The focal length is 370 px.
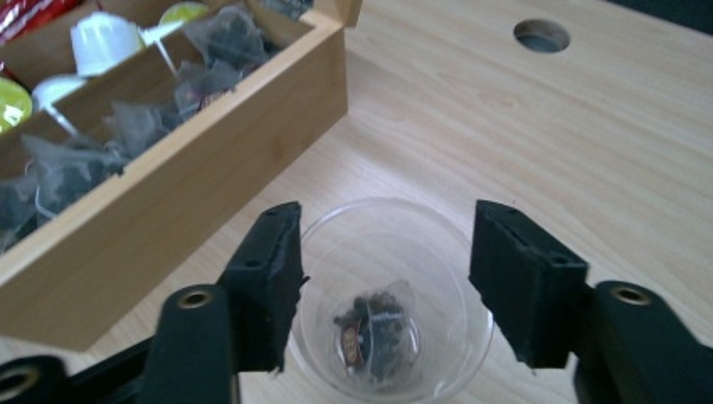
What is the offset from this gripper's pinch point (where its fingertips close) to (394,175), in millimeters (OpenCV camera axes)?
(18, -25, 143)

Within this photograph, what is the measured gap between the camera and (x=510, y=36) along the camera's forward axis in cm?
33.1

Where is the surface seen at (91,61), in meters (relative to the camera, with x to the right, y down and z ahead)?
(-0.164, -0.087, 0.226)

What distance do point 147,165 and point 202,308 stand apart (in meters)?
0.13

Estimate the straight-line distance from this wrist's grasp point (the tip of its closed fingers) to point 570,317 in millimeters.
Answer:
56

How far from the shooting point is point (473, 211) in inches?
9.44

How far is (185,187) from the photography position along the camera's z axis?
0.19 m

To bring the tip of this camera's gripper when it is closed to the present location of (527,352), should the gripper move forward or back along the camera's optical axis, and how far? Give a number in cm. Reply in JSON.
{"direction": "back", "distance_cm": 3.8}

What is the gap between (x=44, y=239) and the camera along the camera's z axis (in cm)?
15.2

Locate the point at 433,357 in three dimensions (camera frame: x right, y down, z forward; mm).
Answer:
(41, 82, 193)

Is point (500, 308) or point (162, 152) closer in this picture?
point (500, 308)

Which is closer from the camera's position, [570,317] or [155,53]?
[570,317]

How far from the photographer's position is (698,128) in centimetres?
27.2

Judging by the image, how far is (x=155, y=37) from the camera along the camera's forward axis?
9.31 inches

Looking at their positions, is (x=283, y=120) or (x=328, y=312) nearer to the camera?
(x=328, y=312)

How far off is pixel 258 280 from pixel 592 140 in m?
0.28

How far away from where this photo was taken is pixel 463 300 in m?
0.21

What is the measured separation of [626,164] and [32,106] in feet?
1.26

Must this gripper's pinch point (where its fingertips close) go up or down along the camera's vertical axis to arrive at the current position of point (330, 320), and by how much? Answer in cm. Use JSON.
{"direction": "down", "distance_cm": 5.9}

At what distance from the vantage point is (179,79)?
23.6 cm

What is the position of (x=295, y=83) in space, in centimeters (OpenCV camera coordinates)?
(-3.6, -7.0, 21.7)

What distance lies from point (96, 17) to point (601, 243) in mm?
347

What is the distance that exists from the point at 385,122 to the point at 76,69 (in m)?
0.22

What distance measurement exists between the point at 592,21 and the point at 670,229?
0.715 feet

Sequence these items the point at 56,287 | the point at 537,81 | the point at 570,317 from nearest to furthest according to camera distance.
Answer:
the point at 570,317, the point at 56,287, the point at 537,81

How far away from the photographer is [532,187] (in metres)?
0.25

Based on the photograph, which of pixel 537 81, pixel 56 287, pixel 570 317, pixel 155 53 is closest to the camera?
pixel 570 317
